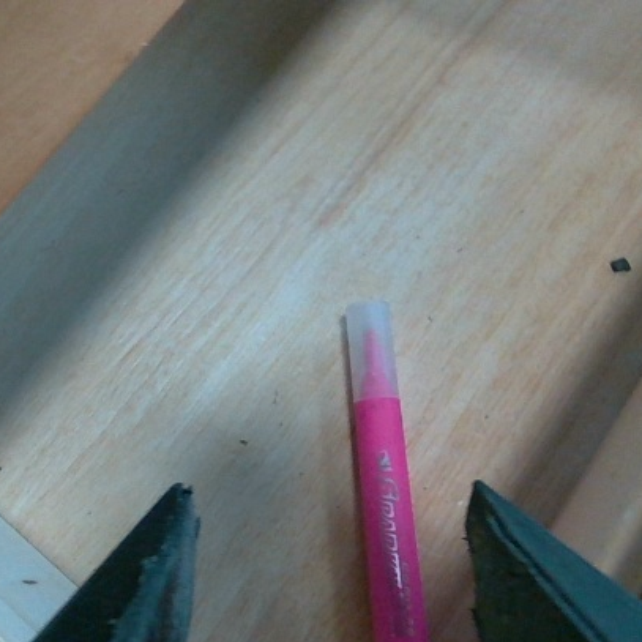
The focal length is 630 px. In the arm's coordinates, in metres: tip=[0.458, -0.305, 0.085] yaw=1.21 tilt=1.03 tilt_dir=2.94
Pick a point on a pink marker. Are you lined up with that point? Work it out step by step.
Pink marker: at (388, 552)
Spot straight below the gripper: (367, 613)
Gap right in the image ≈ 0.009 m
Gap up in the image ≈ 0.017 m
Image right, in the arm's axes = (cos(yaw), sin(yaw)) = (cos(1.21), sin(1.21)) = (0.353, 0.936)
Image up, in the arm's axes = (-sin(yaw), cos(yaw)) = (-0.936, 0.353)
Move = gap right · image right + gap up · image up = 0.009 · (0.353, 0.936) + 0.017 · (-0.936, 0.353) = (-0.013, 0.014) m
Target = tip + move = (0.458, -0.305) + (-0.013, 0.014) = (0.445, -0.291) m
Distance to move = √((-0.013)² + 0.014²) = 0.019 m
Lined up (within 0.02 m)? 0.019 < 0.02, so yes
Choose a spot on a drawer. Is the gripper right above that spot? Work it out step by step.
Drawer: at (229, 316)
Spot straight below the gripper: (367, 613)
Gap right in the image ≈ -0.046 m
Gap up in the image ≈ 0.110 m
Image right, in the arm's axes = (cos(yaw), sin(yaw)) = (cos(1.21), sin(1.21)) = (0.353, 0.936)
Image up, in the arm's axes = (-sin(yaw), cos(yaw)) = (-0.936, 0.353)
Move = gap right · image right + gap up · image up = -0.046 · (0.353, 0.936) + 0.110 · (-0.936, 0.353) = (-0.119, -0.004) m
Target = tip + move = (0.458, -0.305) + (-0.119, -0.004) = (0.339, -0.309) m
Distance to move = √((-0.119)² + (-0.004)²) = 0.119 m
Lined up (within 0.02 m)? 0.119 ≥ 0.02, so no
